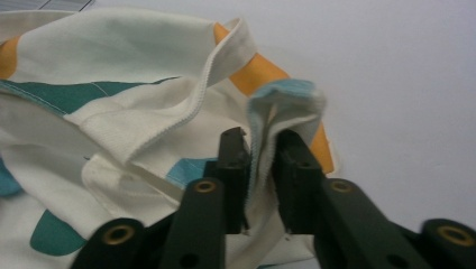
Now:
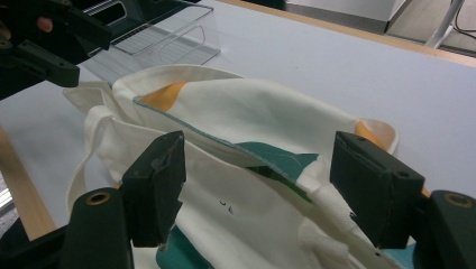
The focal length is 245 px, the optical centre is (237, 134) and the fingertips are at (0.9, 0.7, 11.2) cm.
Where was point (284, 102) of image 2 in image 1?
[136, 25]
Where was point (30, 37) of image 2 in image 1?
out of view
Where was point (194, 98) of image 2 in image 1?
[39, 49]
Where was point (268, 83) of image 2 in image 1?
[115, 9]
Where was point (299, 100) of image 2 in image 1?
[150, 18]
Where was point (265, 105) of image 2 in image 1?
[122, 36]
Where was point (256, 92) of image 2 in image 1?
[104, 23]
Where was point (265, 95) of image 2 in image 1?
[115, 24]
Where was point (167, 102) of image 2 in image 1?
[9, 63]
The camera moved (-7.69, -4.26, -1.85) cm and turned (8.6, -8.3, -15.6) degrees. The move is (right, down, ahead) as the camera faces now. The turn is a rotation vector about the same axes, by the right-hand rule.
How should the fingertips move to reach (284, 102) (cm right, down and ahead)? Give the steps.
Same point in image 1: (136, 25)
Lens distortion: small
Without the rotation = (136, 25) rotated by (-8.6, 8.3, 15.6) degrees = (204, 53)
Parallax in x = 204 - 284 = -80 px
Pixels from centre = 204 - 237 = -33 px
Depth = (focal length × move right - pixels from centre × move ahead) / parallax = (245 × (-7.69) - (-33) × (-1.85)) / (-80) = (-1884.05 - 61.05) / (-80) = -1945.1 / (-80) = 24.3 cm
Right of the camera = (x - centre x) × depth / focal length = (284 - 237) × 24.3 / 245 = 4.7 cm
Down from the camera = (y - centre y) × depth / focal length = (102 - 134) × 24.3 / 245 = -3.2 cm
Offset = (right, down, depth) - fingertips = (4.7, -3.2, 24.3) - (0.9, 0.7, 11.2) = (3.8, -3.9, 13.1) cm
Between the fingers? no
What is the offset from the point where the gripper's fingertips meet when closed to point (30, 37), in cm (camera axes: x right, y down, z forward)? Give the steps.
Same point in image 1: out of view, so can't triangulate
Depth by eye ≈ 22.7 cm
Right of the camera ≈ -19.3 cm
Down from the camera ≈ -9.1 cm
Offset = (right, down, depth) - fingertips = (-19.3, -9.1, 22.7) - (0.9, 0.7, 11.2) = (-20.2, -9.8, 11.5) cm
Between the fingers? no
